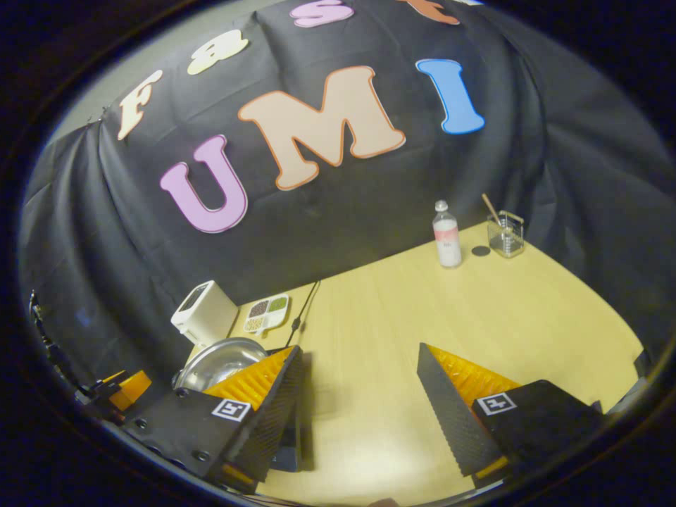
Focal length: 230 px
Which is further into the scene, the point at [361, 243] or the point at [364, 306]? The point at [361, 243].
Where along the depth axis is the point at [326, 136], counting from the camera? 49.3 cm.
How far does the camera sit from the point at [213, 335]? 58.1 cm.
Please determine how far apart the point at [193, 195] and the point at [434, 214] are. 72.2 cm.
What's the camera's distance to the point at [193, 195]? 55.1 cm.
Say the depth of the point at [213, 296]. 65.0 cm.
Checking: how far is the point at [434, 214] from my camera right now? 61.9 cm.
Distance between the point at [213, 296] and the point at [326, 136] please 63.7 cm.
